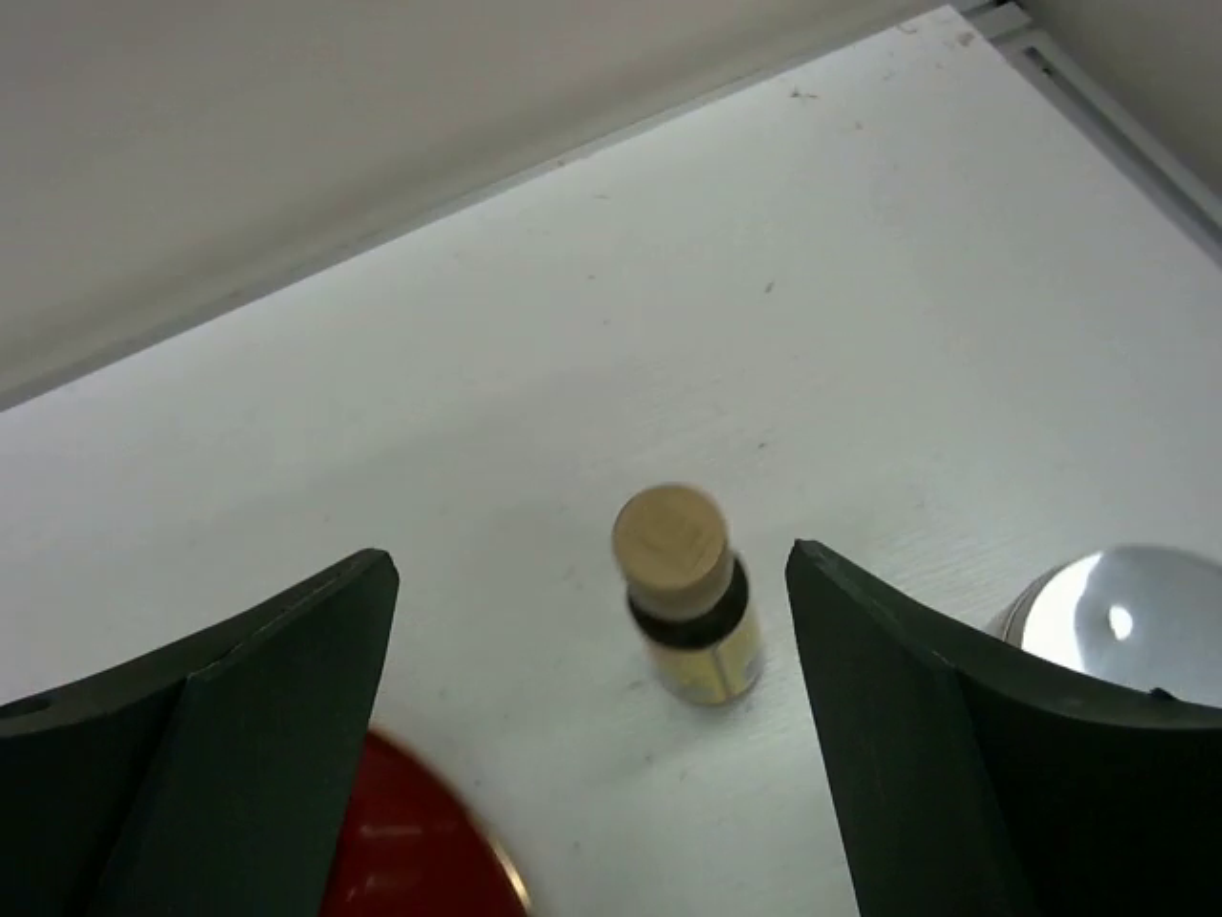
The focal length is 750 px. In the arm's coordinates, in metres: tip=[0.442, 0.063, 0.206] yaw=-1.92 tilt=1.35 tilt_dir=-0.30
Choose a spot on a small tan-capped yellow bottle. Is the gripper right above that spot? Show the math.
Small tan-capped yellow bottle: at (690, 593)
Spot straight below the gripper: (666, 671)
Offset right in the image ≈ 0.015 m
Offset up in the image ≈ 0.005 m
Image right, in the arm's axes = (cos(yaw), sin(yaw)) = (cos(-1.92), sin(-1.92)) = (-0.342, -0.940)
Image up, in the arm's axes = (-sin(yaw), cos(yaw)) = (0.940, -0.342)
Move = offset right * image right + offset up * image up = 0.015 * (-0.342, -0.940) + 0.005 * (0.940, -0.342) = (0.000, -0.016) m
Target = tip + move = (0.442, 0.063) + (0.000, -0.016) = (0.442, 0.047) m
Length of the move = sqrt(0.000^2 + (-0.016)^2) = 0.016 m
Lined up (within 0.02 m)? 0.016 < 0.02, so yes
